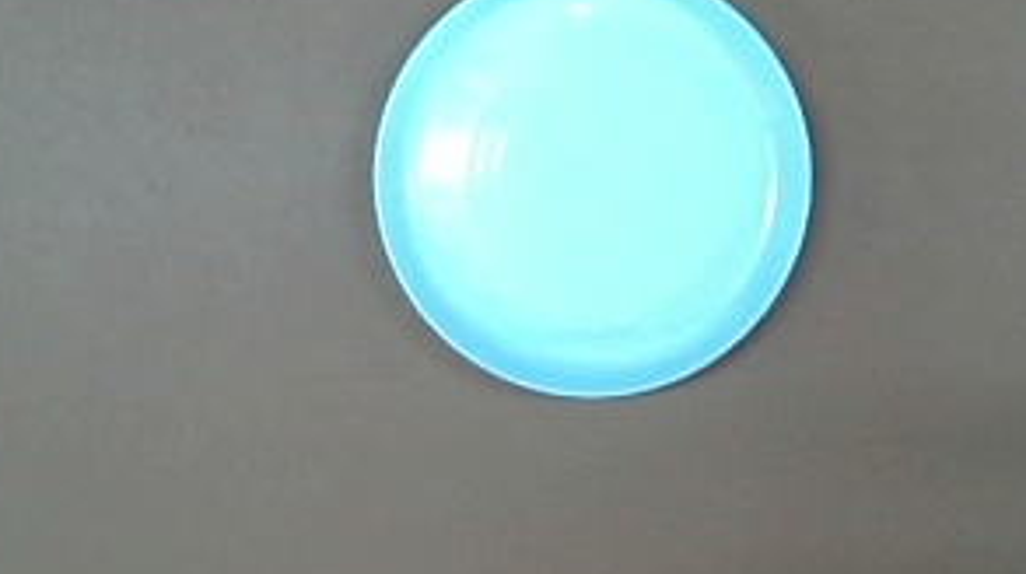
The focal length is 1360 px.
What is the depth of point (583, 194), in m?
0.590
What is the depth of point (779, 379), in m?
0.600
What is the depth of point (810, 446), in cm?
60.2
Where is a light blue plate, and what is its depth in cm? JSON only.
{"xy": [593, 173], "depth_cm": 58.9}
